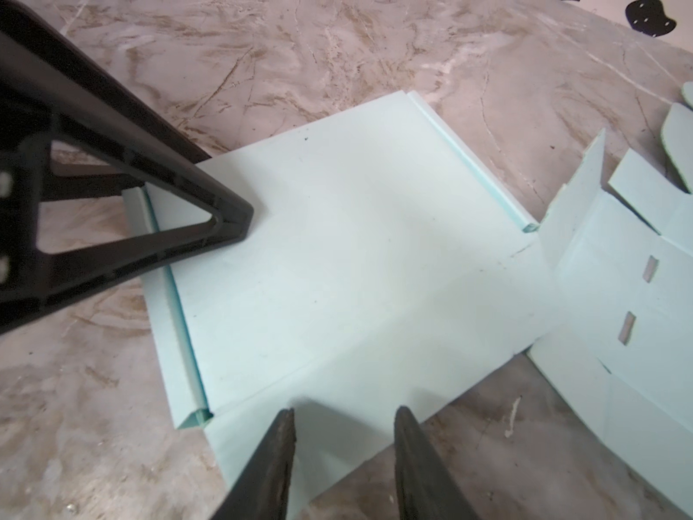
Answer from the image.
[request] For this image, determine the depth of the spot at (614, 144). Report lengths in mm.
[reply] I'd estimate 221mm.
[request] Check if the spot at (43, 145) is closer to camera than the spot at (59, 387).
[reply] Yes.
[request] distance from camera to the spot at (190, 268)? Report lengths in mm.
[reply] Close to 118mm.
[request] Which is further off, the spot at (197, 18) or the spot at (314, 413)?
[reply] The spot at (197, 18) is further away.
